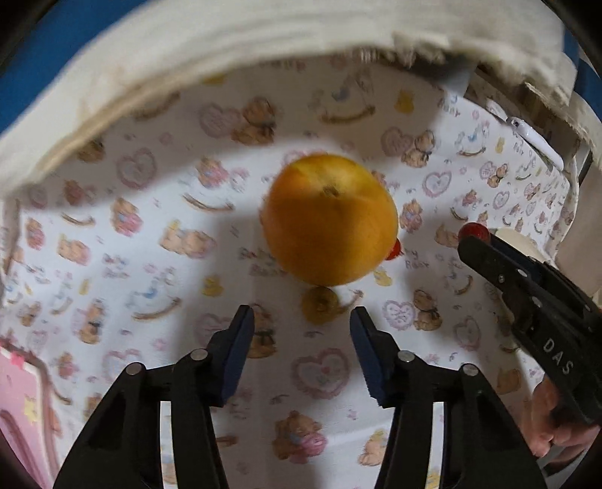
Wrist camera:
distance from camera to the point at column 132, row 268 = 15 cm
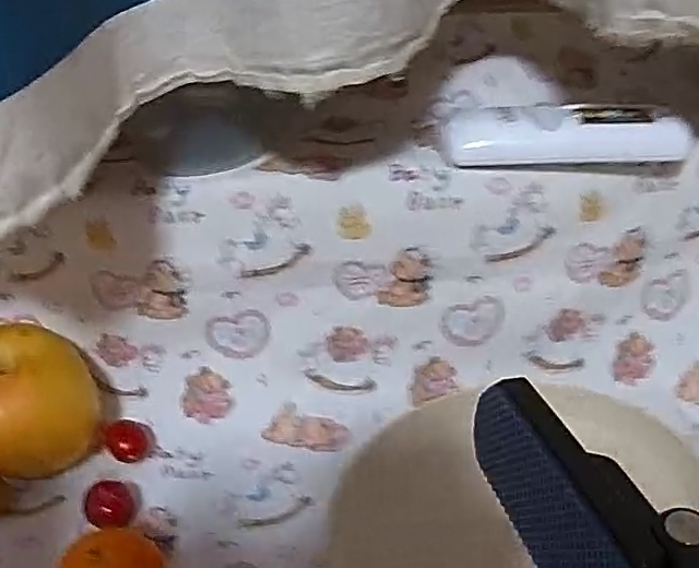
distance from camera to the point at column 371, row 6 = 24 cm
